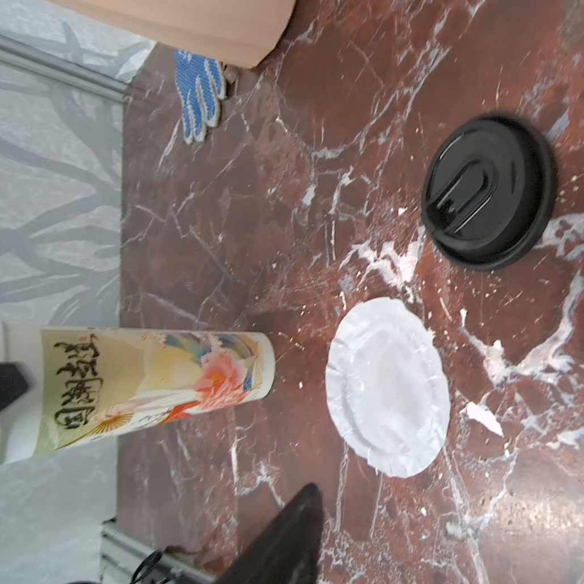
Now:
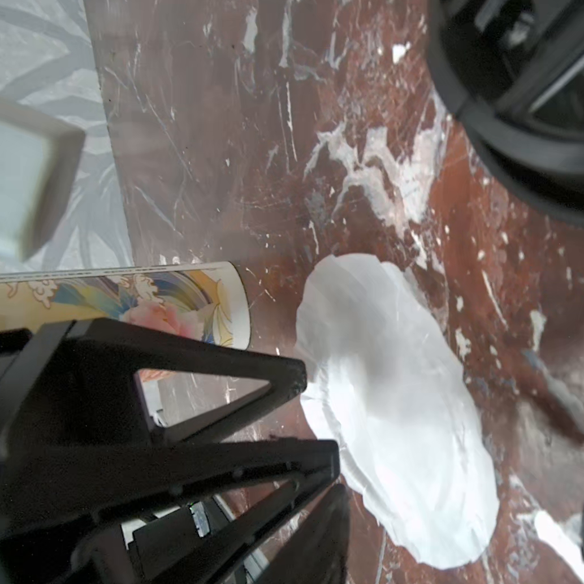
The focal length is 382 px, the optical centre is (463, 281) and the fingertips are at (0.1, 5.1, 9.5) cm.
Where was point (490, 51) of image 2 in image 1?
[442, 214]
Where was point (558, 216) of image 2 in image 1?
[467, 267]
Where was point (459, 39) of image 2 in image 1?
[431, 210]
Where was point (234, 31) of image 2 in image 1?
[296, 194]
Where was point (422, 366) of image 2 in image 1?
[410, 351]
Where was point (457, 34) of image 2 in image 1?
[431, 209]
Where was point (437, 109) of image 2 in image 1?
[419, 233]
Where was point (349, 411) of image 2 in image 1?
[360, 401]
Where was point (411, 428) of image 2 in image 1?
[402, 389]
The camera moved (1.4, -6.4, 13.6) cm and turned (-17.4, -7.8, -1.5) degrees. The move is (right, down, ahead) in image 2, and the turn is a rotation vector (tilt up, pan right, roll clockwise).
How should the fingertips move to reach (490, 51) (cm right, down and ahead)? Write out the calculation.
In image 1: (442, 214)
Lens distortion: small
Corrected for the turn = (442, 214) rotated by (17.4, 7.8, 1.5) degrees = (499, 83)
Parallax in y = 83 − 51 = 32 px
Pixels from centre = 83 − 281 = -198 px
Depth = (focal length × move down − pixels from centre × move ahead) ÷ parallax = (382 × (-6.4) − (-198) × 13.6) ÷ 32 = (-2444.8 − (-2692.8)) ÷ 32 = 248 ÷ 32 = 7.8 cm
Right of the camera ≈ 0.6 cm
Down from the camera ≈ -4.4 cm
Offset = (right, down, depth) − fingertips = (0.6, -4.4, 7.8) − (0.1, 5.1, 9.5) = (0.5, -9.5, -1.7) cm
Would the fingertips close on that exact spot? no
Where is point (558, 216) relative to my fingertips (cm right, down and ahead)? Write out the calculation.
In image 1: (467, 267)
Lens distortion: small
Corrected for the turn = (467, 267) rotated by (17.4, 7.8, 1.5) degrees = (524, 146)
Parallax in y = 146 − 216 = -70 px
Pixels from centre = 146 − 281 = -135 px
Depth = (focal length × move down − pixels from centre × move ahead) ÷ parallax = (382 × (-6.4) − (-135) × 13.6) ÷ (-70) = (-2444.8 − (-1836)) ÷ (-70) = -608.8 ÷ (-70) = 8.7 cm
Right of the camera = (x − centre x) × depth ÷ focal length = (558 − 463) × 8.7 ÷ 382 = 2.2 cm
Down from the camera = (y − centre y) × depth ÷ focal length = (216 − 281) × 8.7 ÷ 382 = -1.5 cm
Offset = (right, down, depth) − fingertips = (2.2, -1.5, 8.7) − (0.1, 5.1, 9.5) = (2.1, -6.6, -0.8) cm
Would the fingertips close on that exact spot? no
